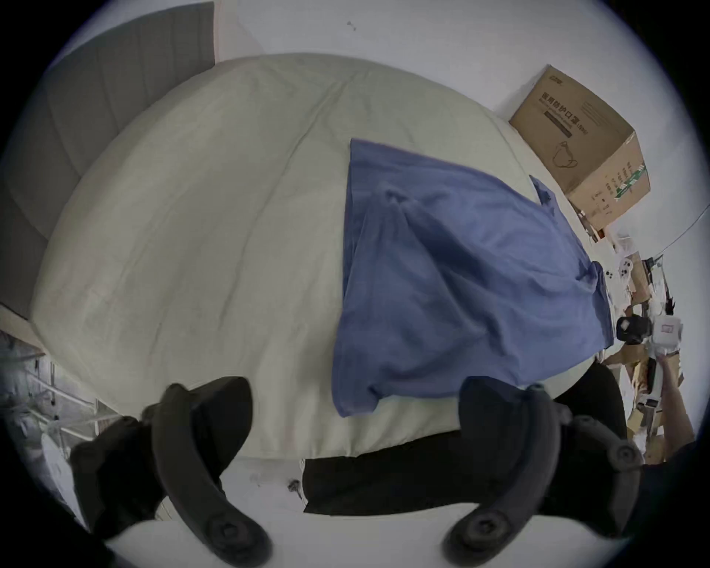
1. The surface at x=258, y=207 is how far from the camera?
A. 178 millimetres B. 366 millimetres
A. 178 millimetres
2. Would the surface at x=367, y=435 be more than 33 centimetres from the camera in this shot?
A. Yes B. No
B. No
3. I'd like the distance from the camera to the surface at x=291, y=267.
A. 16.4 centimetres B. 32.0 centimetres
A. 16.4 centimetres
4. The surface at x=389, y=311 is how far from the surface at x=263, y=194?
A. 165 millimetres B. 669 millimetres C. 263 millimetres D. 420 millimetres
A. 165 millimetres
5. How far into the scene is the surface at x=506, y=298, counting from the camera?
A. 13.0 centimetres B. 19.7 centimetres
B. 19.7 centimetres
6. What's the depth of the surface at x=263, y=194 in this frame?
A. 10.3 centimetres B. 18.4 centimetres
B. 18.4 centimetres
